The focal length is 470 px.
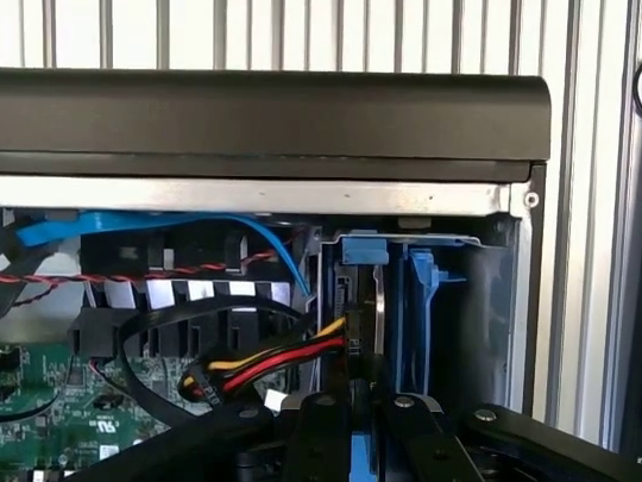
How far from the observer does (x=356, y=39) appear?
0.317 meters

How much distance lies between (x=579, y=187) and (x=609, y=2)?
0.124 meters

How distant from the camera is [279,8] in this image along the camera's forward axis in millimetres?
317

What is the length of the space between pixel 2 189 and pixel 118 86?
0.053 m

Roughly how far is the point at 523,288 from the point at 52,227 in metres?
0.167

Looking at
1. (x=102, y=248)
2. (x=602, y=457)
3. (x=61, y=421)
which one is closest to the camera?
(x=602, y=457)

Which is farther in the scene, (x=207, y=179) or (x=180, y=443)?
(x=207, y=179)

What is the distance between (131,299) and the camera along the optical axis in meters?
0.231

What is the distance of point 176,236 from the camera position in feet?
0.719

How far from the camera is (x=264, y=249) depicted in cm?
22.1

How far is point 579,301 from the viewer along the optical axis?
0.329 metres

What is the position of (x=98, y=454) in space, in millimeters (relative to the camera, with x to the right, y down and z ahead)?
(-153, 146, 317)

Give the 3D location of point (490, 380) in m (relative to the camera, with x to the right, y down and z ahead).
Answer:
(0.069, 0.057, 0.191)

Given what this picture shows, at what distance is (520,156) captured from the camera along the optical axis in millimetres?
151

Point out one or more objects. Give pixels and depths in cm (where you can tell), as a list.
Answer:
- disk [379,318]: 17.6 cm
- open computer case [237,116]: 15.1 cm
- blue data cable [152,225]

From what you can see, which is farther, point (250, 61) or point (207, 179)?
point (250, 61)

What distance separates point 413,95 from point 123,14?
260 millimetres

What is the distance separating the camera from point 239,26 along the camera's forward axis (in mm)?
318
